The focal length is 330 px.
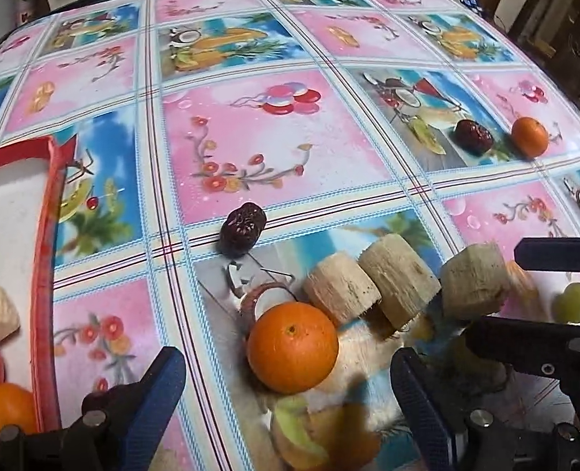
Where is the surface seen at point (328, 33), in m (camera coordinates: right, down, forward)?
(0.038, -0.205, 0.287)

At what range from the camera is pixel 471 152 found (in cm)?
21.5

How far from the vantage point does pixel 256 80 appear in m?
0.231

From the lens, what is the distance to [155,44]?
10.31 inches

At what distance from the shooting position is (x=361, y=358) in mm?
136

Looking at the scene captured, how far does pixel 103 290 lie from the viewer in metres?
0.142

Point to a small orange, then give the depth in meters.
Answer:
(529, 136), 0.209 meters

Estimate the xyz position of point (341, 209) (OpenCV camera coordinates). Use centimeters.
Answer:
(2.8, -1.4, 17.6)

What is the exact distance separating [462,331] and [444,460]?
97 mm

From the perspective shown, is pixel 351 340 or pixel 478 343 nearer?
pixel 478 343

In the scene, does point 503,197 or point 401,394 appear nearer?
point 401,394

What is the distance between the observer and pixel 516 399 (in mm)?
128

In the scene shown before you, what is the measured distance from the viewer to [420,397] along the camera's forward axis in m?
0.084

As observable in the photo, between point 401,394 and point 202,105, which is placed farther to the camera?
point 202,105

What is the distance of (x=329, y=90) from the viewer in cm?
23.1

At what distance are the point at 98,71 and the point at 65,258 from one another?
195mm

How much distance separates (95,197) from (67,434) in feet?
0.472

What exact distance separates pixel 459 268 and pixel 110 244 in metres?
0.171
